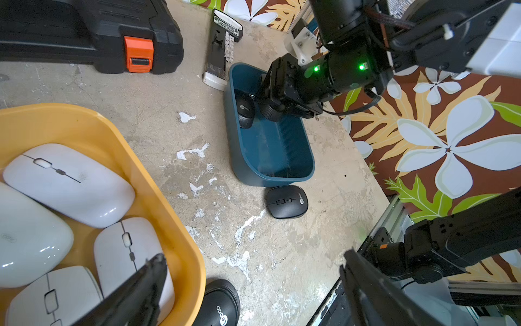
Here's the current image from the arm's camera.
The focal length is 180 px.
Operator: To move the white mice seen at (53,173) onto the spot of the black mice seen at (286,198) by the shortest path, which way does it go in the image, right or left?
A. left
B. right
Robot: B. right
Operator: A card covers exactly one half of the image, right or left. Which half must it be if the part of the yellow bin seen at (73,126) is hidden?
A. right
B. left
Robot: B. left
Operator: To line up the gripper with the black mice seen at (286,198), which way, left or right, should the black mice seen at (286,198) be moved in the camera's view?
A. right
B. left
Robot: B. left
